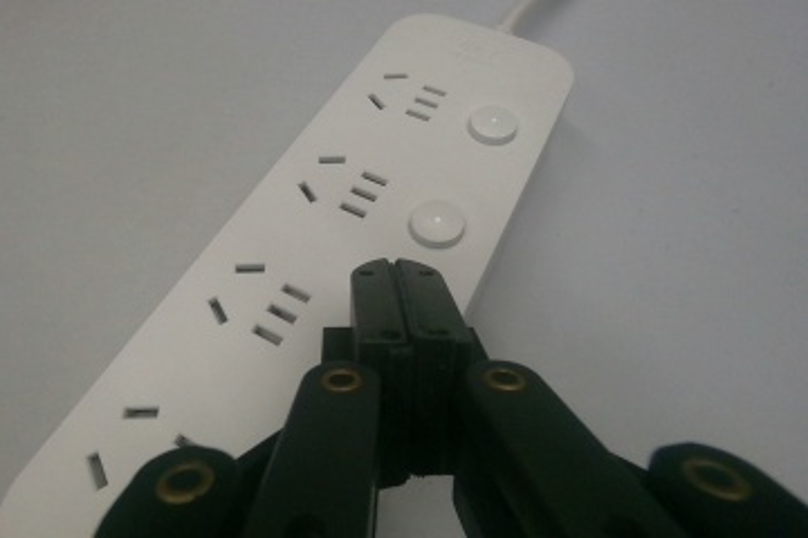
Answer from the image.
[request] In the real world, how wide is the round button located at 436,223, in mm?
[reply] 14 mm
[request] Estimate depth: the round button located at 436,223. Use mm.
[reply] 131 mm
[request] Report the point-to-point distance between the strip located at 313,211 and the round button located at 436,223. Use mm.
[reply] 34 mm
